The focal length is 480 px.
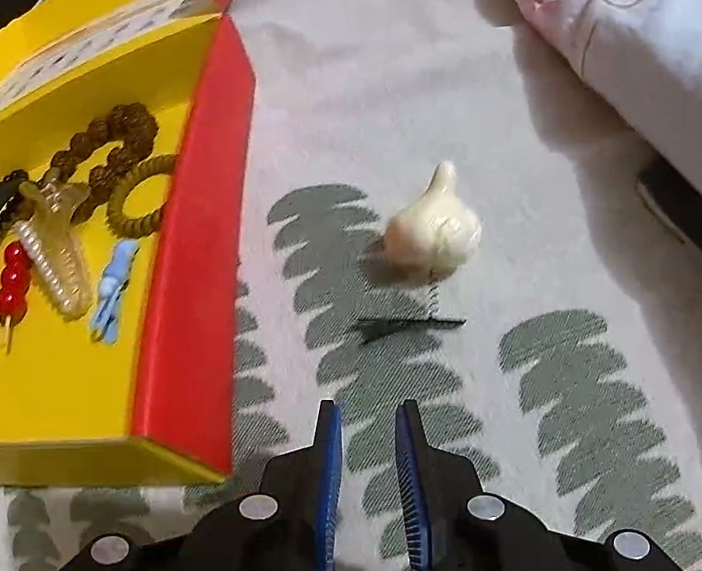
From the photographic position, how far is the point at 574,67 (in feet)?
0.751

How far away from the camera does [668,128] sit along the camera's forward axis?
0.177 meters

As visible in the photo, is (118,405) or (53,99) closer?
(118,405)

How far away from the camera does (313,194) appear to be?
0.231 metres

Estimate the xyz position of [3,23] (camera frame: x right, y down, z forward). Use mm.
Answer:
(-1192, -902, 1154)

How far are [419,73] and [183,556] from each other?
0.270 meters

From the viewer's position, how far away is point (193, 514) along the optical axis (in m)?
0.163

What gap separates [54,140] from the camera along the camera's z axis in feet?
1.033

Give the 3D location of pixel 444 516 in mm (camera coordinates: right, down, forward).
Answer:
(17, 41, 78)

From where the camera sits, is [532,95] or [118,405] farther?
[532,95]

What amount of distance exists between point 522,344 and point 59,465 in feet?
0.590

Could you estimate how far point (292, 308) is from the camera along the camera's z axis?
0.199m

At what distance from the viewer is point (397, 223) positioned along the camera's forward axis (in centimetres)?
17.8

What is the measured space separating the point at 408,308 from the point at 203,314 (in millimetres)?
78

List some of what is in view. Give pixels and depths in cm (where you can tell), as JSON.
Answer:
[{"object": "red side wall", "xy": [195, 230], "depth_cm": 17.6}, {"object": "red bead hairpin", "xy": [12, 279], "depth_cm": 23.1}, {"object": "thin black bobby pin", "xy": [436, 321], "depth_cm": 18.2}, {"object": "dark brown bead bracelet", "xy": [108, 137]}, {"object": "cream-white duck-shaped hair clip", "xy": [434, 230], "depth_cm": 17.1}, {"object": "small blue clip", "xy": [113, 285], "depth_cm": 20.9}]

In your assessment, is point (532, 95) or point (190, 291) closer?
point (190, 291)

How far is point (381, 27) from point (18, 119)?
0.283 m

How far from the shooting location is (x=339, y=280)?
20.2 centimetres
